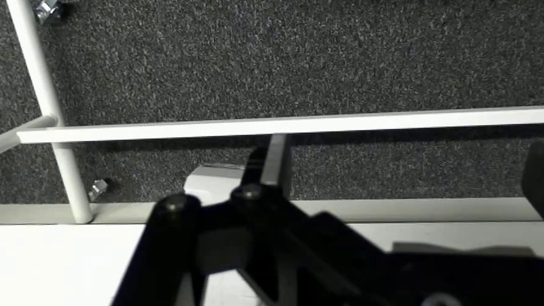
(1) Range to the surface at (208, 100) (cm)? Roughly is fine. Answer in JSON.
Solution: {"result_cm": 100}
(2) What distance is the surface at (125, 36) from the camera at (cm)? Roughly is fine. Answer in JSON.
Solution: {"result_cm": 98}
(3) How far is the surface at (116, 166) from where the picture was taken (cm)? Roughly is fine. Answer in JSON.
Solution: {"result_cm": 113}
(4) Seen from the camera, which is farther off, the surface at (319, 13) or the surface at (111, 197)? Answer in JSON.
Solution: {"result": "surface at (111, 197)"}
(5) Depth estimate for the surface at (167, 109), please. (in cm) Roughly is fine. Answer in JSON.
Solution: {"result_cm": 103}
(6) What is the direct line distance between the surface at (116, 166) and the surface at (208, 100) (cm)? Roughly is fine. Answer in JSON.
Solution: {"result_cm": 33}
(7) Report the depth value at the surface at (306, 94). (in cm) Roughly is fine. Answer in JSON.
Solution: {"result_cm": 95}
